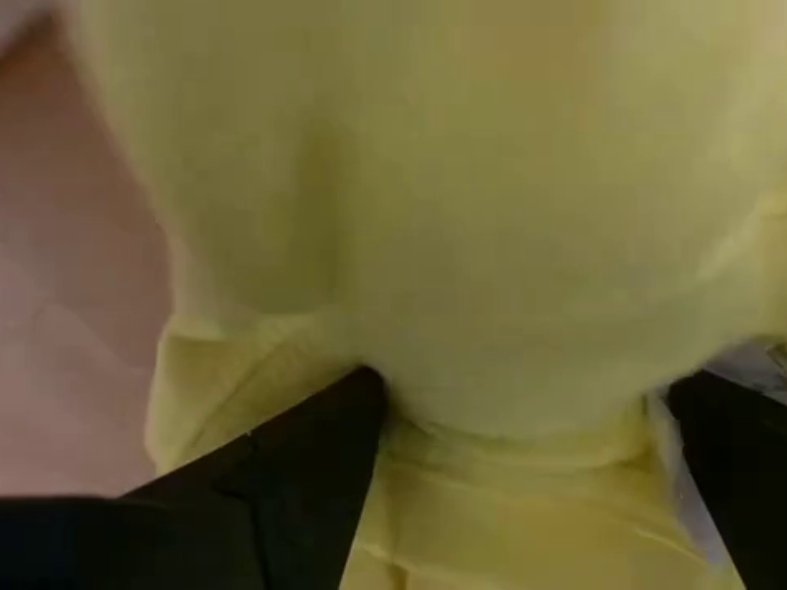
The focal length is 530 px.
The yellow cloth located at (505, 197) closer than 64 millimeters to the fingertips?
yes

